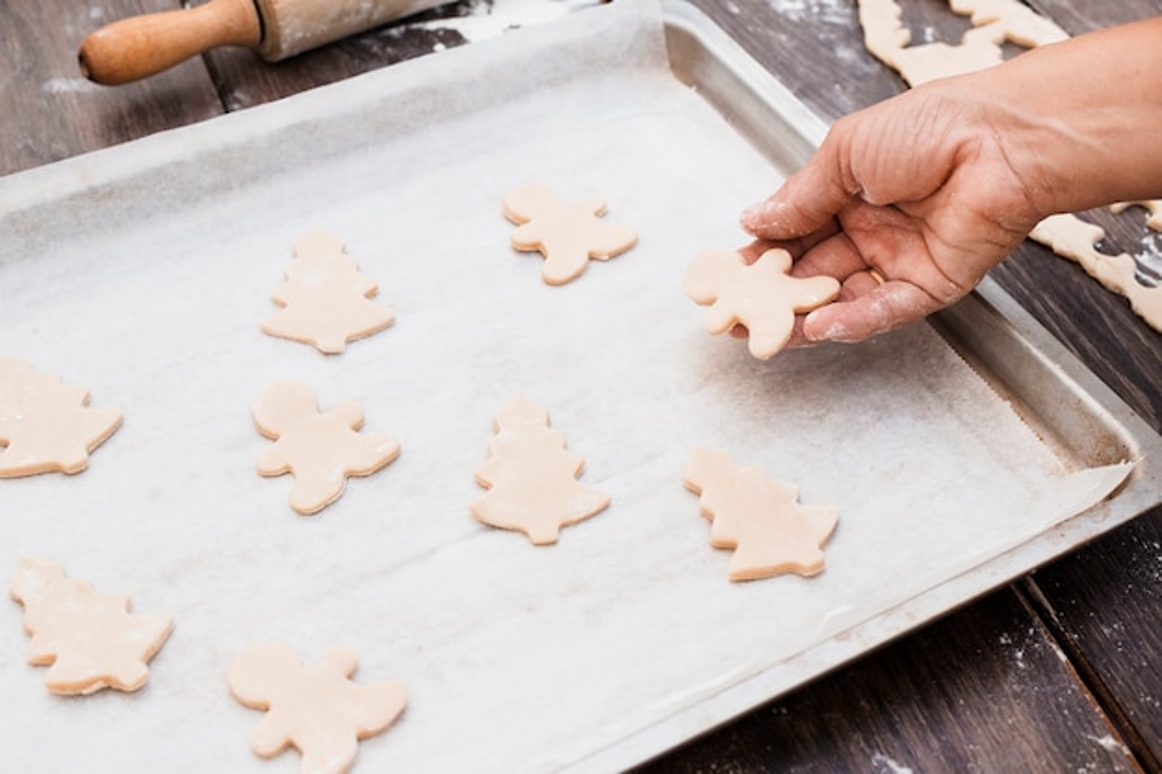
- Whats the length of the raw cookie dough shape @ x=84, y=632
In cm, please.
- My estimate is 6.8 centimetres.
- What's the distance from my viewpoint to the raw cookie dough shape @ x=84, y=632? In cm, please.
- I'd estimate 77.1 centimetres.
